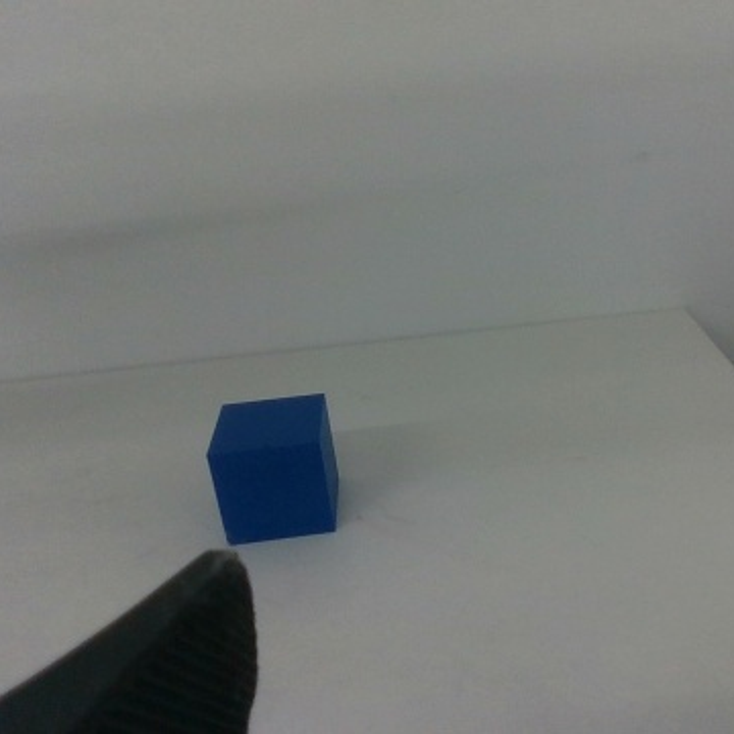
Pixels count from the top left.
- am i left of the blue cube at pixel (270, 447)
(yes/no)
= No.
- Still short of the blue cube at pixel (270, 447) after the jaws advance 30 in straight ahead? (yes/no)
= No.
